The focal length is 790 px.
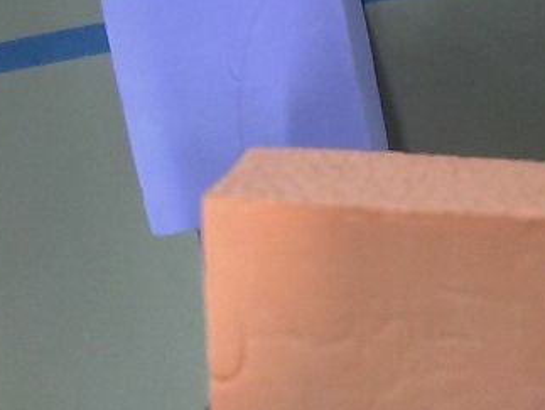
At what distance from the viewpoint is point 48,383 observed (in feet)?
0.96

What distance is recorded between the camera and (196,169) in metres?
0.21

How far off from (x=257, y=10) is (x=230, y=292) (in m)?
0.11

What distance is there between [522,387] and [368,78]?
134 millimetres

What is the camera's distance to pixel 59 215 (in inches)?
11.16

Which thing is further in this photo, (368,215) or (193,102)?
(193,102)

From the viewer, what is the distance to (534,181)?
12.2cm

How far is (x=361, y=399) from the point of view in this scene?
0.10 m

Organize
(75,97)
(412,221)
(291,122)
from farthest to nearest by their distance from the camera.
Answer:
1. (75,97)
2. (291,122)
3. (412,221)

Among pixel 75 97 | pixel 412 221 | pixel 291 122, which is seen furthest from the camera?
pixel 75 97

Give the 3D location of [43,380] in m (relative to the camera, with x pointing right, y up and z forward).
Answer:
(-0.083, -0.064, 0.293)

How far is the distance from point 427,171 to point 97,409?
0.657 feet

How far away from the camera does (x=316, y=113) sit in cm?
19.7

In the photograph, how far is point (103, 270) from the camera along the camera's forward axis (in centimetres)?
28.2

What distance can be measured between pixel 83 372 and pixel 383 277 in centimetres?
21.5

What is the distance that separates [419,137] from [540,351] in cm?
15.9

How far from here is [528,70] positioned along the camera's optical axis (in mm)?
239

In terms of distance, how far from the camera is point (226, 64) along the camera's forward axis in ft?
0.66

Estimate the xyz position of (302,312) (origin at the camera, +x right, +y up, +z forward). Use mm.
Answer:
(4, -14, 99)

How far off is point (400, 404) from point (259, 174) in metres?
0.04

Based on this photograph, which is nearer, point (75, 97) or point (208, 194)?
point (208, 194)

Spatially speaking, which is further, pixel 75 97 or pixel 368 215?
pixel 75 97

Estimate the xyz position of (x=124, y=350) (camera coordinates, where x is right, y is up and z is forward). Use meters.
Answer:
(-0.052, -0.051, 0.283)
